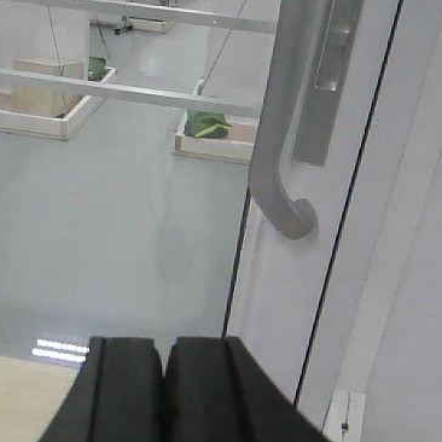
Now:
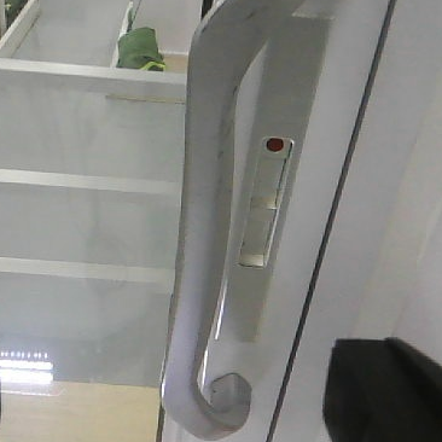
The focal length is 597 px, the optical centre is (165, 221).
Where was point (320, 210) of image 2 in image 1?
[382, 38]
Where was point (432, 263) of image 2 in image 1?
out of view
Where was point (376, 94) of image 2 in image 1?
out of view
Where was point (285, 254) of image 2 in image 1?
[352, 79]
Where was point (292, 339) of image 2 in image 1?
[353, 167]
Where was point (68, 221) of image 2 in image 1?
[184, 53]
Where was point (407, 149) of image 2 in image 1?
out of view
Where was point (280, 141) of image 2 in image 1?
out of view
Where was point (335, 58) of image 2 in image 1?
out of view
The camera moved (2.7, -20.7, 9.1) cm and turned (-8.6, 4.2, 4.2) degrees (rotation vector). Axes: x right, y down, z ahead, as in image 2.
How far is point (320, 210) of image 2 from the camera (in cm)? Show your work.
In image 1: (382, 38)
Lens distortion: small
Corrected for the turn = (382, 38) rotated by (8.6, -4.2, -4.2) degrees = (328, -75)
Shift in y = -75 - 210 = -285 px
Pixels from centre = -75 - 221 = -296 px
Depth = (focal length · move down - pixels from centre · move ahead) / shift = (597 · (-20.7) - (-296) · 9.1) / (-285) = (-12357.9 - (-2693.6)) / (-285) = -9664.3 / (-285) = 33.9 cm
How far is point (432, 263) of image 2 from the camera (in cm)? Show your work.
In image 1: out of view, so can't triangulate
Depth by eye ≈ 36.3 cm
